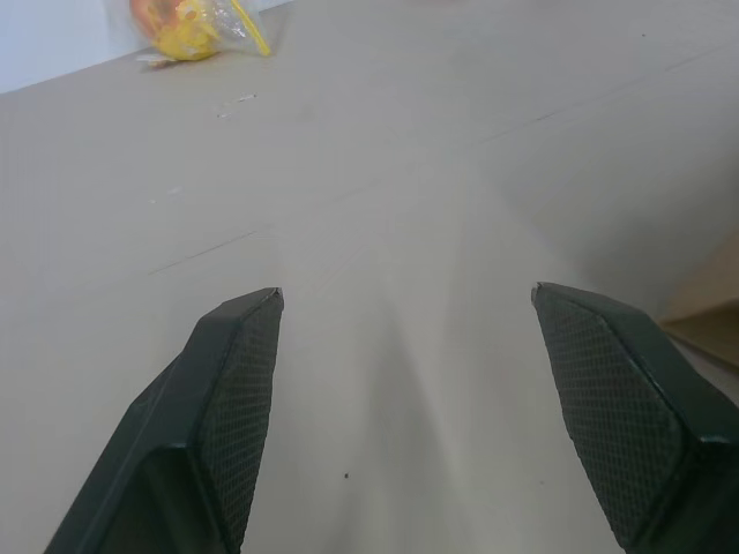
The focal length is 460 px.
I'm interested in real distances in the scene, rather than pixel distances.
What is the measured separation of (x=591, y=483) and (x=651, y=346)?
0.03 metres

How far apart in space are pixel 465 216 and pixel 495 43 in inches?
7.58

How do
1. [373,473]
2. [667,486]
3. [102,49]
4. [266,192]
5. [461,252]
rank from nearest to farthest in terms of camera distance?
[667,486] < [373,473] < [461,252] < [266,192] < [102,49]

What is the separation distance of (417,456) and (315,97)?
269 mm

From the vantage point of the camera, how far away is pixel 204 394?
0.06m

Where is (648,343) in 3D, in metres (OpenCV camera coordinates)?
(0.041, 0.010, 0.067)

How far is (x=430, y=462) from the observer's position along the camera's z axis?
13.9 cm

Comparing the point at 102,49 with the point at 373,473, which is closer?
the point at 373,473

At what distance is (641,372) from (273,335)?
0.212 ft

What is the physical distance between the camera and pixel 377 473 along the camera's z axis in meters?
0.14

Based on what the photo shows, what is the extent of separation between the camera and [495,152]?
0.24 metres

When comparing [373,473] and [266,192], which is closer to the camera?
[373,473]

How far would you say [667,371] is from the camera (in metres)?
0.06

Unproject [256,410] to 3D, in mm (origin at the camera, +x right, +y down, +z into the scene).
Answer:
(-19, 22, 77)

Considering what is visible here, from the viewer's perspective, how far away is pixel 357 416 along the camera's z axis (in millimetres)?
153

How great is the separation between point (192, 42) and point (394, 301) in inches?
13.92

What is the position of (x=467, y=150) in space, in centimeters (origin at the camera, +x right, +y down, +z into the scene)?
(5.4, -7.0, 25.0)

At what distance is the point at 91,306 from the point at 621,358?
23.0 centimetres

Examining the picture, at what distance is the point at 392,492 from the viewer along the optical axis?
0.14 meters

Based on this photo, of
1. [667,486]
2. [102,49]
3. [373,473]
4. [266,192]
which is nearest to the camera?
[667,486]

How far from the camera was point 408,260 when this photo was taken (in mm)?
201

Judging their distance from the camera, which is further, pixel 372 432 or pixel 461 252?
pixel 461 252

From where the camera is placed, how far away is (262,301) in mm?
88
